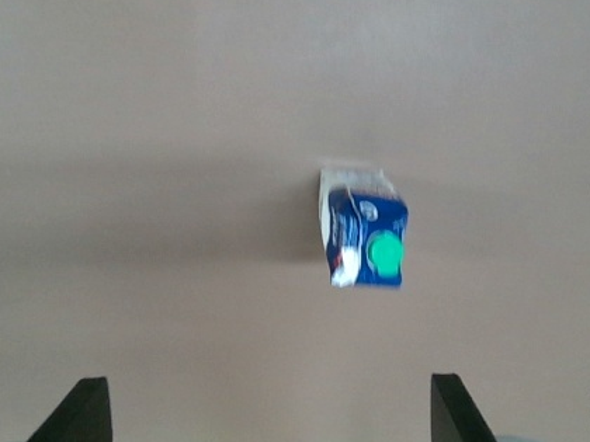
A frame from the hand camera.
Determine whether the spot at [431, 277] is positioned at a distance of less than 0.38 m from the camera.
nope
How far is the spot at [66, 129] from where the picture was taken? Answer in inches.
roughly 25.3 in
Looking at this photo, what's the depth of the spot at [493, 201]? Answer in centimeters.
roughly 66.7 cm
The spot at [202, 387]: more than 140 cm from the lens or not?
nope
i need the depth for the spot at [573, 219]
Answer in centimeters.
roughly 67.3 cm
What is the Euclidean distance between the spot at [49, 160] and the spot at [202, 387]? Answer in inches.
roughly 13.7 in
